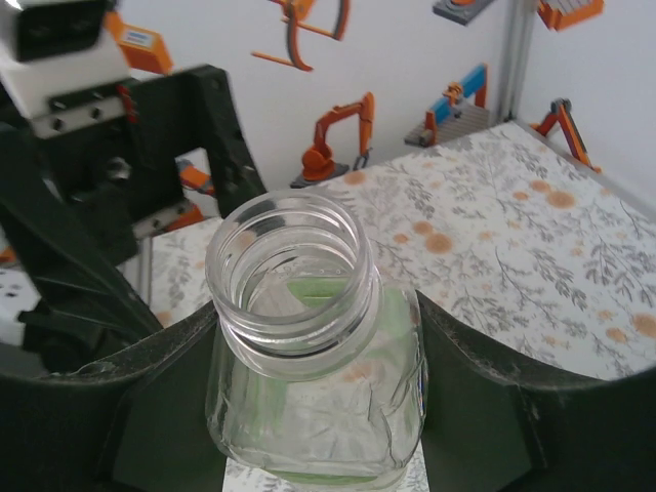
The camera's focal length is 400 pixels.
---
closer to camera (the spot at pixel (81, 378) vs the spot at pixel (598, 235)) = The spot at pixel (81, 378).
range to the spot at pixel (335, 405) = 0.120 metres.
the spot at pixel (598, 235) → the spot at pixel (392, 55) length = 0.429 metres.
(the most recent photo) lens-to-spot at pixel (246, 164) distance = 0.256 metres.
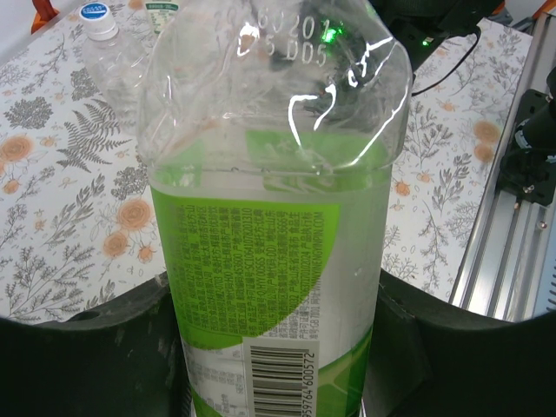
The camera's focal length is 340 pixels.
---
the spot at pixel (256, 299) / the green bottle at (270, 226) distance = 0.017 metres.
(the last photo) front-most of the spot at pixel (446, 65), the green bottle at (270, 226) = The green bottle at (270, 226).
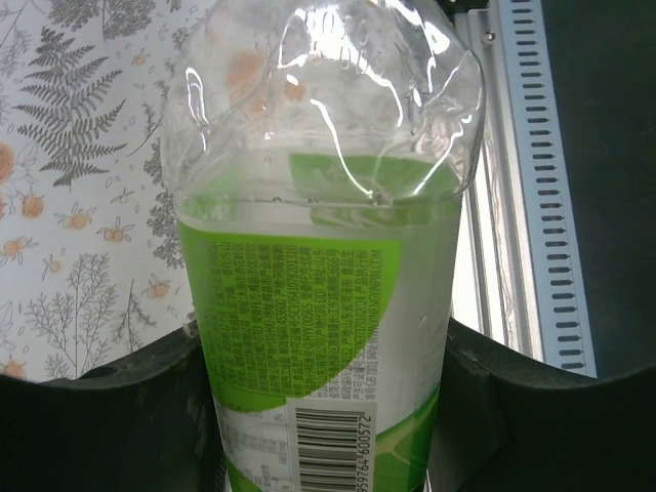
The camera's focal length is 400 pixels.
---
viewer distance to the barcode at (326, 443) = 0.076 metres.
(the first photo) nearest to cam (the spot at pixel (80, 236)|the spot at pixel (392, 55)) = The spot at pixel (80, 236).
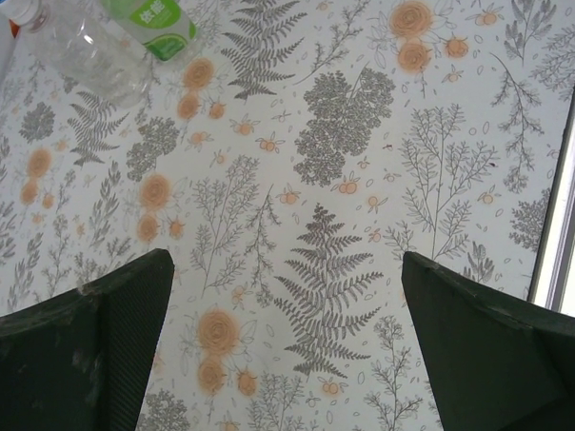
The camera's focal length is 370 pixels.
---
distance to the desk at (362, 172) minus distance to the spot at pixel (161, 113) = -0.083 metres.
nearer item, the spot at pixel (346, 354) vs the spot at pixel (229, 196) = The spot at pixel (346, 354).
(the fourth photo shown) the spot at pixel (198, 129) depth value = 0.420 metres.
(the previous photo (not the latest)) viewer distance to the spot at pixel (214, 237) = 0.061 metres.
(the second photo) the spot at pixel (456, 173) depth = 0.466 metres.
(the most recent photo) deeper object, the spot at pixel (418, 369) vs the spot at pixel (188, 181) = The spot at pixel (188, 181).
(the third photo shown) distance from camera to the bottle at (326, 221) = 0.058 metres.
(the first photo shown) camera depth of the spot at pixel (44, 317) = 0.405 metres.
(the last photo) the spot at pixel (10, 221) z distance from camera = 0.486 metres.
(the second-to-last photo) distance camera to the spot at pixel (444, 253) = 0.065 metres.
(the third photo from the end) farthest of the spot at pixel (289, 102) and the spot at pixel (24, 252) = The spot at pixel (24, 252).
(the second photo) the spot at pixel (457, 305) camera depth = 0.392 metres.
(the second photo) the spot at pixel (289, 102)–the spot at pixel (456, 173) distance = 0.476 metres.
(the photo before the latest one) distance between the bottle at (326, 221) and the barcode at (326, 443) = 0.045 metres.
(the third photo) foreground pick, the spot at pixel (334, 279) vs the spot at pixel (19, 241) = The spot at pixel (334, 279).
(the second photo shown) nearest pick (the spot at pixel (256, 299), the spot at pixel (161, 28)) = The spot at pixel (256, 299).
